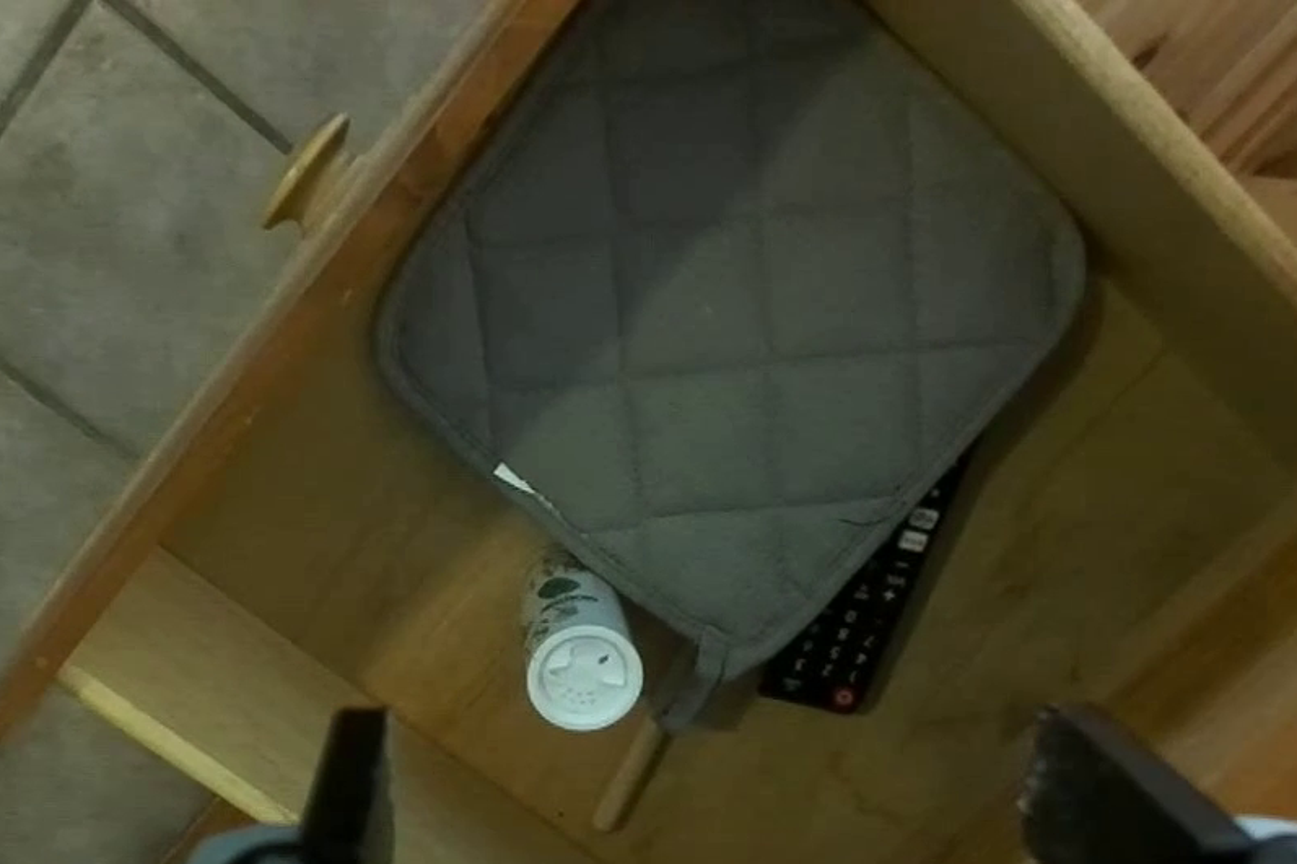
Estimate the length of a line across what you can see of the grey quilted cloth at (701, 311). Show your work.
Actual span: about 20.4 cm
Endpoints: (518, 501), (930, 75)
Apparent span = sqrt((930 - 518)^2 + (501 - 75)^2) = 593 px
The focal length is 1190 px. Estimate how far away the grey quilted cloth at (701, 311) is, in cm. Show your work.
Depth = focal length * actual span / apparent span = 1190 * 20.4 / 593 = 40.9 cm
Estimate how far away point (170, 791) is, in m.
1.208
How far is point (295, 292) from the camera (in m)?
0.318
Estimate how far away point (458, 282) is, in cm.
43.6
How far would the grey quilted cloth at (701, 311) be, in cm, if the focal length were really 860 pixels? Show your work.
Depth = focal length * actual span / apparent span = 860 * 20.4 / 593 = 29.6 cm
